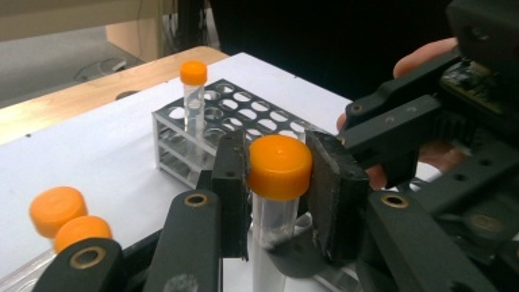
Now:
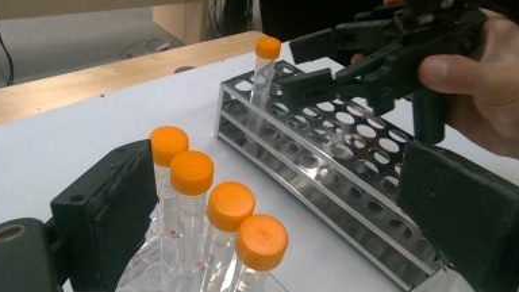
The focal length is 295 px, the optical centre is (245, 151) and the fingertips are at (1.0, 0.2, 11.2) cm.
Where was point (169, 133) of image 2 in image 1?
[58, 198]
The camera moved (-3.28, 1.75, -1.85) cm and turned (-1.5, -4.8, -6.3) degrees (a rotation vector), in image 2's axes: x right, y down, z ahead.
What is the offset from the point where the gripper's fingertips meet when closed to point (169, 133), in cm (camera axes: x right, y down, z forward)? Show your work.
In image 1: (58, 198)
Lens distortion: small
With the camera's turn undone = (58, 198) rotated by (1.5, 4.8, 6.3) degrees = (88, 170)
Disparity in x = 88 − 169 = -81 px
Pixels from centre = 88 − 245 = -157 px
Depth = (focal length × move right − pixels from centre × move ahead) ÷ disparity = (295 × (-3.28) − (-157) × (-1.85)) ÷ (-81) = (-967.6 − 290.45) ÷ (-81) = -1258.05 ÷ (-81) = 15.5 cm
Right of the camera = (x − centre x) × depth ÷ focal length = (169 − 245) × 15.5 ÷ 295 = -4.0 cm
Down from the camera = (y − centre y) × depth ÷ focal length = (133 − 151) × 15.5 ÷ 295 = -0.9 cm
From the fingertips = (right, down, depth) − fingertips = (-4.0, -0.9, 15.5) − (1.0, 0.2, 11.2) = (-5.0, -1.1, 4.3) cm
Is that point where the fingertips would close? no
